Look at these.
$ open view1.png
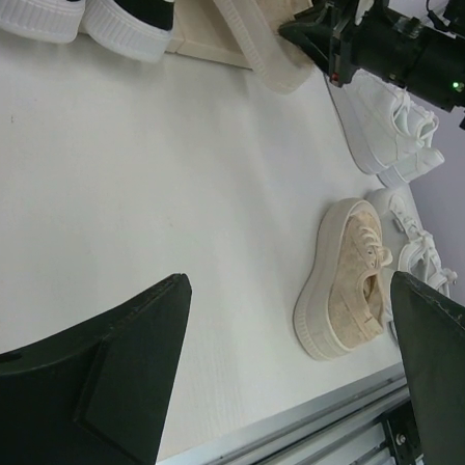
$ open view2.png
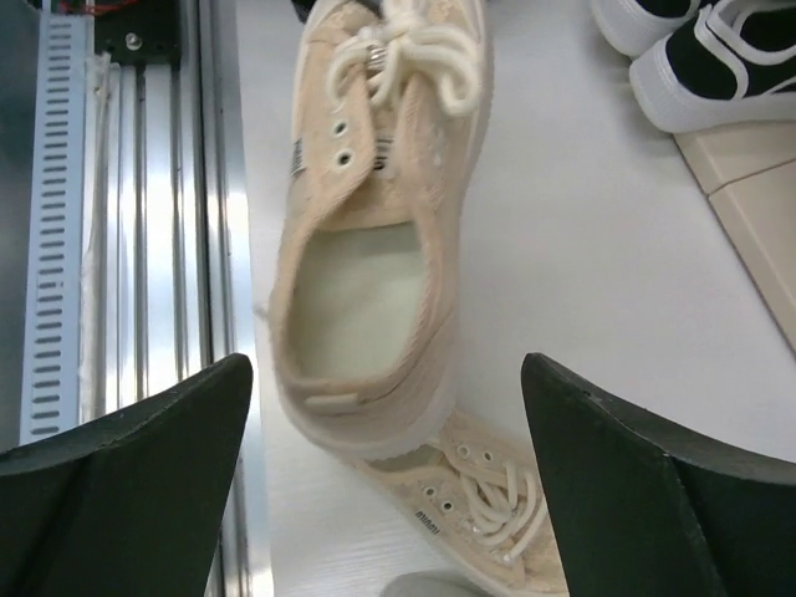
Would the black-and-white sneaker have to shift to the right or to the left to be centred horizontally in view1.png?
right
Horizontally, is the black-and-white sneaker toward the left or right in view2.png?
right
